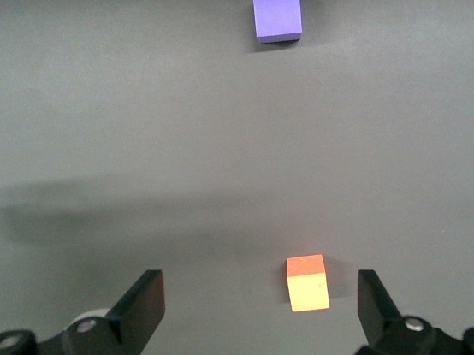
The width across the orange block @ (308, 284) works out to 6 centimeters.
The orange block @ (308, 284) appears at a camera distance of 52 centimeters.
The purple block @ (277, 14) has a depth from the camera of 43 centimeters.
